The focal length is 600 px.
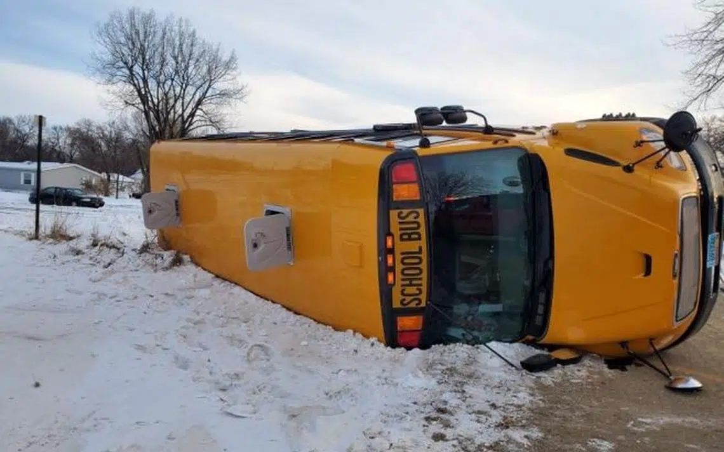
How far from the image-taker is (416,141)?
484cm

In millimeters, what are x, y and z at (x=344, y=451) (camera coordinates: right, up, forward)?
(-84, -1088, 2881)

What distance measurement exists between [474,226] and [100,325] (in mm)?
3121

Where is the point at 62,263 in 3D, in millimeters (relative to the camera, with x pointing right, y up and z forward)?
(-3815, -481, 7613)

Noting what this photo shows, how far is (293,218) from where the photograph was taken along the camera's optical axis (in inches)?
220

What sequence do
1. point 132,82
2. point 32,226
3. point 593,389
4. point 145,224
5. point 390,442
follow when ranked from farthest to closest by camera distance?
point 132,82, point 32,226, point 145,224, point 593,389, point 390,442

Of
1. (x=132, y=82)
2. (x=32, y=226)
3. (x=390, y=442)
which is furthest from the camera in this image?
(x=132, y=82)

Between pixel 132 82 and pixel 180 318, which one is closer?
pixel 180 318

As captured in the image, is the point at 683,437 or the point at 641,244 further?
the point at 641,244

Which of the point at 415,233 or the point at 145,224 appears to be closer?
the point at 415,233

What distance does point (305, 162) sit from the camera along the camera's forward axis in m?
5.41

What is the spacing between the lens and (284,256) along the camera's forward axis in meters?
5.62

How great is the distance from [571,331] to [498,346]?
53 cm

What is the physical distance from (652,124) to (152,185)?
7.59 metres

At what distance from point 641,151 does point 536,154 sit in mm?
714

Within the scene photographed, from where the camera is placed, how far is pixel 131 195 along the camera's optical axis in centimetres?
5147

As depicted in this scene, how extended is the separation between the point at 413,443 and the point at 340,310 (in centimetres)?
207

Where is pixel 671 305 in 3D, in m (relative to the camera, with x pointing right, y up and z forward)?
(2.16, -0.56, 4.17)

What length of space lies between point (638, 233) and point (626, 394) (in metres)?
1.09

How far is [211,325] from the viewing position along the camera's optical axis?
207 inches

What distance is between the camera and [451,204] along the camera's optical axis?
4.36 metres

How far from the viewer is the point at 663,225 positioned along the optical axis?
4102mm

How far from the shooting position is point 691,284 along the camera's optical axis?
14.2 feet
